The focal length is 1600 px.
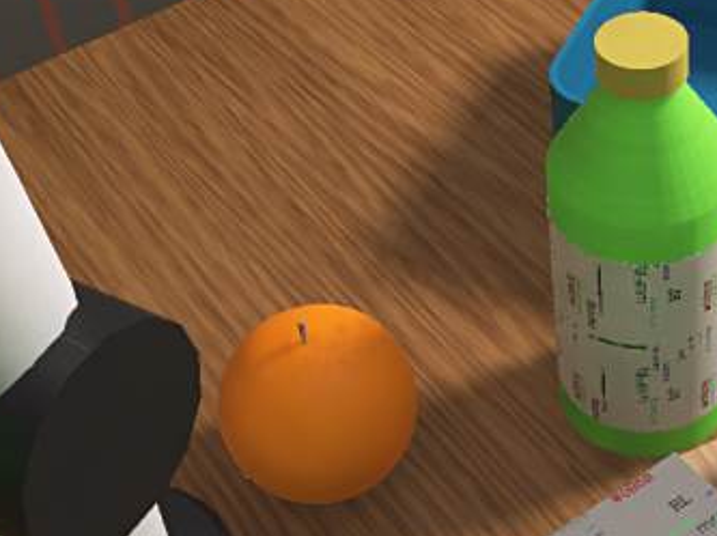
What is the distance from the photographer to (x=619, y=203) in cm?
51.3

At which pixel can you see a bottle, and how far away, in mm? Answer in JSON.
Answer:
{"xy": [644, 248], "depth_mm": 519}

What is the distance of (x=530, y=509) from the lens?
0.59m

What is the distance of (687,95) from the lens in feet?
1.68

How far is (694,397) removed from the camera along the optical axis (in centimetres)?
57.6

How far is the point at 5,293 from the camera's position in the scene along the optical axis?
41.6cm

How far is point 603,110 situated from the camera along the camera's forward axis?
1.676 ft
